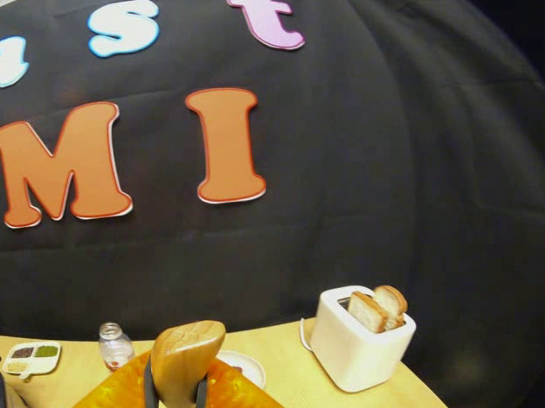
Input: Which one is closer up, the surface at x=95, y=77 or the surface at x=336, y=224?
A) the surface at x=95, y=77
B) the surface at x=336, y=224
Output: A
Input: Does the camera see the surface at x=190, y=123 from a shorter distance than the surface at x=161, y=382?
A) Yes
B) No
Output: B
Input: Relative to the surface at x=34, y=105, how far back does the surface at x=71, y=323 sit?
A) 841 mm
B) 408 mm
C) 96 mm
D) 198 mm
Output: C
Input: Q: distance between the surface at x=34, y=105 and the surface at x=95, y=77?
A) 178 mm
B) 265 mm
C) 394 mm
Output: A
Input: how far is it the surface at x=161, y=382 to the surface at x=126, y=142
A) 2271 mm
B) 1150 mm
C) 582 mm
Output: C
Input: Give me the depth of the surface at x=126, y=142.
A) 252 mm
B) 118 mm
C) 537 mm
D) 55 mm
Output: C
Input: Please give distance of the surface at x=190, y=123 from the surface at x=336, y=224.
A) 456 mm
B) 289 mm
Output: A
